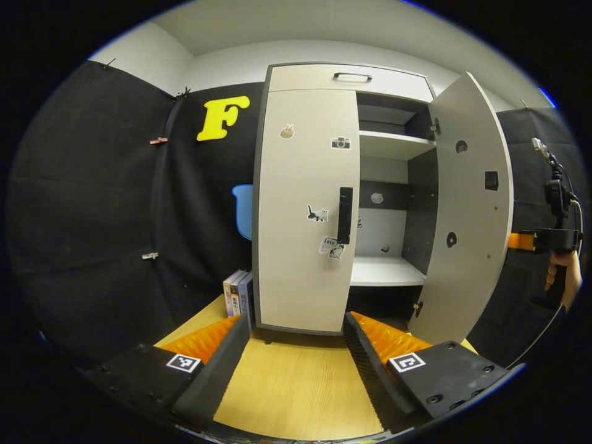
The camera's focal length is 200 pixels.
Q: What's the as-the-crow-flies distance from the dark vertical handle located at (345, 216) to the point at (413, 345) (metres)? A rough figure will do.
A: roughly 0.38 m
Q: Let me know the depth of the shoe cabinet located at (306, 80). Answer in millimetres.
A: roughly 448 mm
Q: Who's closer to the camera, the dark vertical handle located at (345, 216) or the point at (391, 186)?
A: the dark vertical handle located at (345, 216)
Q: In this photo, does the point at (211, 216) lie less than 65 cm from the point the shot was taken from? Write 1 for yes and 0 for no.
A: 0
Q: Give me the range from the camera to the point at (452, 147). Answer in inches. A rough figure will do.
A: roughly 13 in
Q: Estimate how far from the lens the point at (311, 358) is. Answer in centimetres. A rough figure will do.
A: roughly 52 cm
